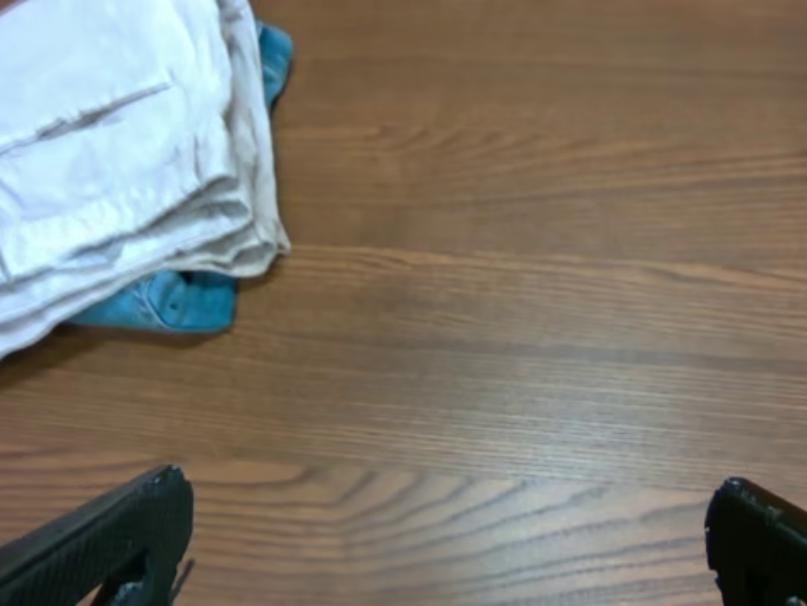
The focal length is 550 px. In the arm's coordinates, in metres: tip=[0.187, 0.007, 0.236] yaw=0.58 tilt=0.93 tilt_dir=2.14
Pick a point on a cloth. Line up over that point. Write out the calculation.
Cloth: at (94, 184)
Spot straight below the gripper: (443, 560)
Offset right in the picture ≈ -0.230 m
Offset up in the picture ≈ 0.214 m
Picture right, in the arm's axes = (cos(yaw), sin(yaw)) = (cos(0.58), sin(0.58)) = (0.836, 0.548)
Picture up, in the arm's axes = (-sin(yaw), cos(yaw)) = (-0.548, 0.836)
Move = offset right × picture right + offset up × picture up = -0.230 × (0.836, 0.548) + 0.214 × (-0.548, 0.836) = (-0.310, 0.053) m
New position = tip + move = (0.187, 0.007) + (-0.310, 0.053) = (-0.123, 0.060) m
Length of the move = √((-0.310)² + 0.053²) = 0.314 m
Lined up before the move (within 0.02 m)? 0.314 ≥ 0.02, so no
